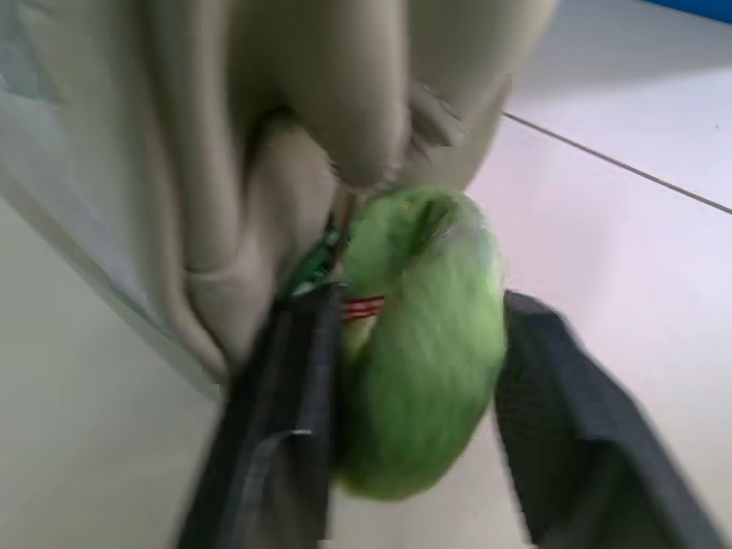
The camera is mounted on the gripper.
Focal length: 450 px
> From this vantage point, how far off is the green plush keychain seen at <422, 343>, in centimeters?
6.5 centimeters from the camera.
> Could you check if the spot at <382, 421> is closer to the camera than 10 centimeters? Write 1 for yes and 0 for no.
1
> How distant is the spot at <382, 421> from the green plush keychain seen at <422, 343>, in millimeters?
Looks like 13 millimeters.
